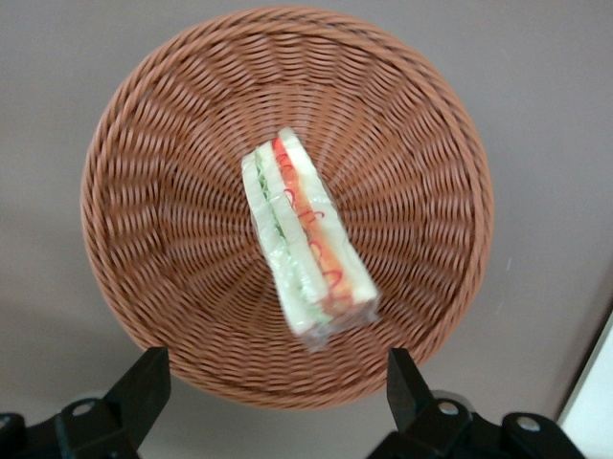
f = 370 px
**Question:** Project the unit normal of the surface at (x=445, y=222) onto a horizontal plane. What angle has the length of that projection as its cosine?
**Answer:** 26 deg.

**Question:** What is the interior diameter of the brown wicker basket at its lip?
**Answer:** 27.2 centimetres.

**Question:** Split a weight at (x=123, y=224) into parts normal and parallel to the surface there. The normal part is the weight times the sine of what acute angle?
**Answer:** 32 deg.

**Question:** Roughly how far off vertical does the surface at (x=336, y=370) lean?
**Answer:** 33 deg.

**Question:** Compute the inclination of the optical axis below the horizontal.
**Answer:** 76 deg.

